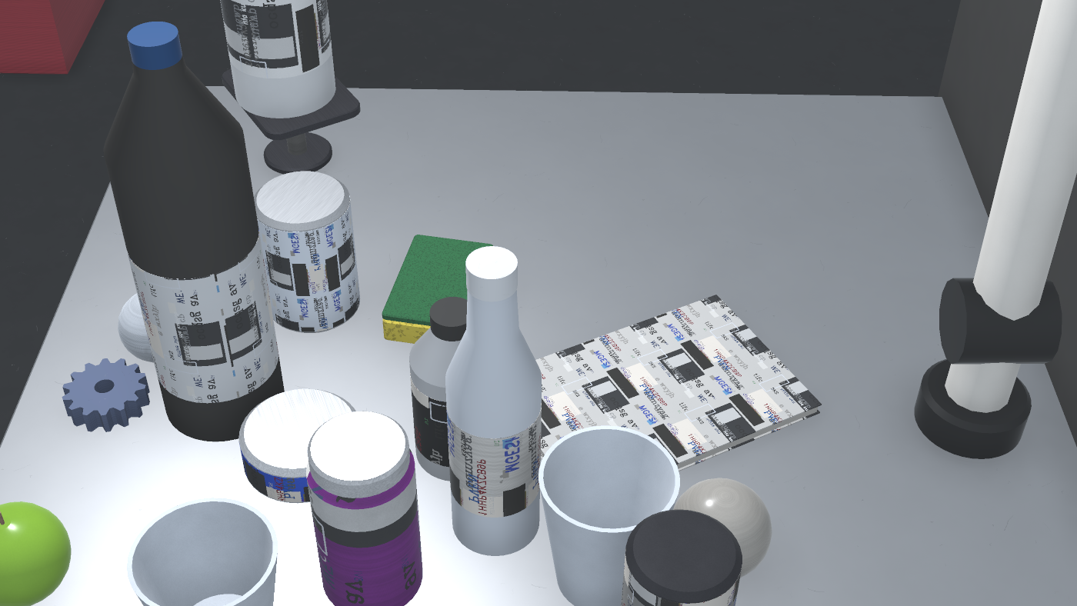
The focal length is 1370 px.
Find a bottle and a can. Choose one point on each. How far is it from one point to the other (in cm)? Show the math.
Bottle: pixel (494, 414), depth ≈ 83.0 cm
Can: pixel (308, 251), depth ≈ 102.5 cm
Difference across the image ≈ 18.0 cm
Depth difference = 102.5 − 83.0 = 19.5 cm
Total distance = √(difference across the image² + depth difference²) = √(18.0² + 19.5²) = 26.5 cm
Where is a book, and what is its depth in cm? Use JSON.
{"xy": [675, 384], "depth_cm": 103.1}
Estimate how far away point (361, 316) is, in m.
1.10
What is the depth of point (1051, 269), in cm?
105.5
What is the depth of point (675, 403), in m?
1.02
